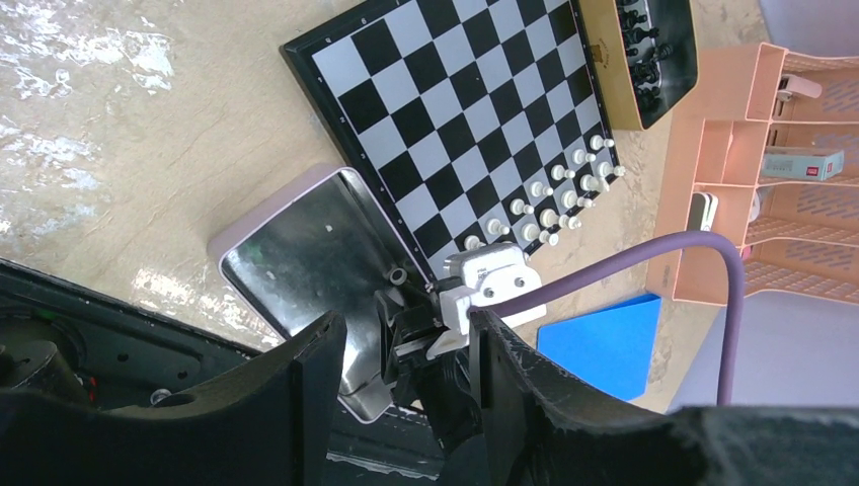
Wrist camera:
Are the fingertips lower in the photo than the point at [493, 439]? No.
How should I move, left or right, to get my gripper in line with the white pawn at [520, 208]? Right.
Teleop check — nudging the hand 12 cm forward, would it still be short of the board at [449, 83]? Yes.
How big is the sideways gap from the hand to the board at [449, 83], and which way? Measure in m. Right 0.019 m.
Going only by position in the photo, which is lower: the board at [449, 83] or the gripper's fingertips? The gripper's fingertips.
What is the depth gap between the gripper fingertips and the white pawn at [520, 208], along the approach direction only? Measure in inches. Around 9.5 in.
